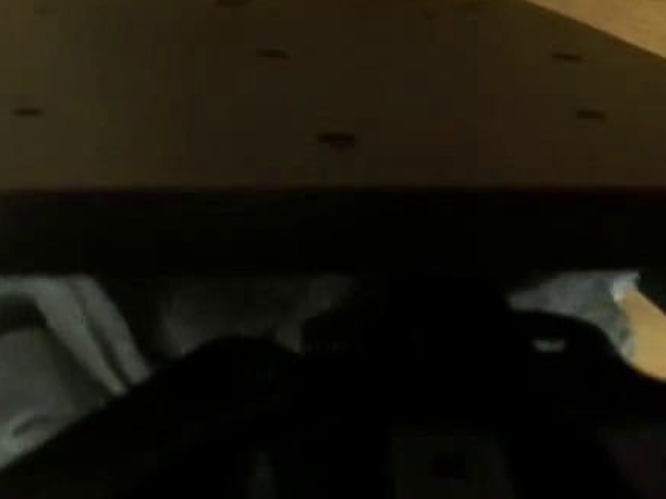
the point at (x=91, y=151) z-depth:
12.5 cm
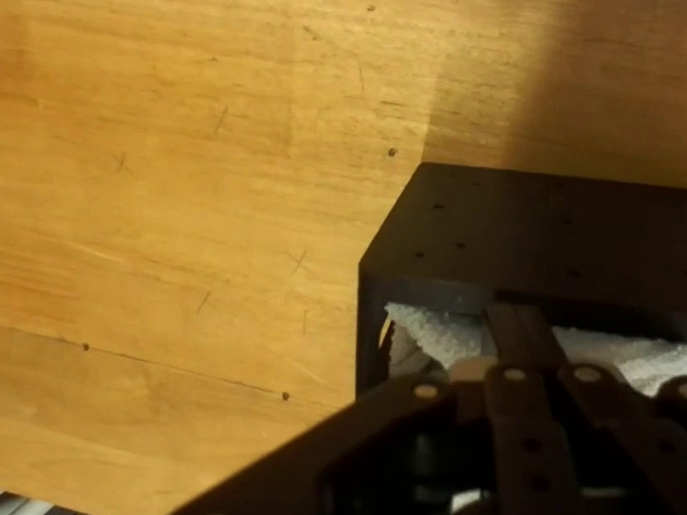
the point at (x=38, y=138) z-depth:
37.1 cm
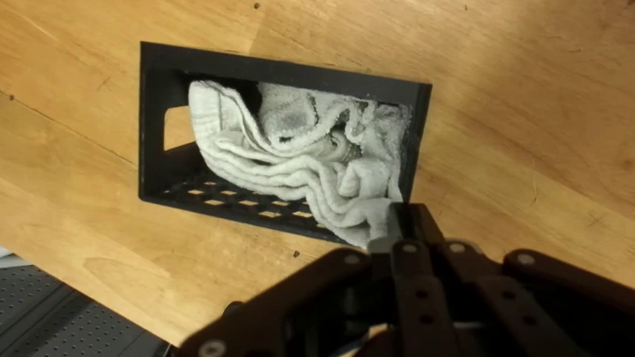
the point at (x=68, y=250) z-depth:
40.6 cm
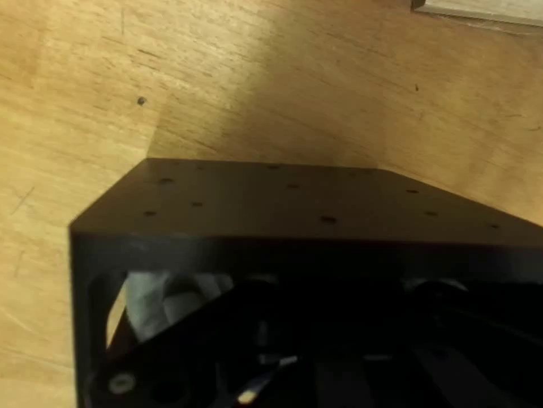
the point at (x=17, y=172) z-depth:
21.3 cm
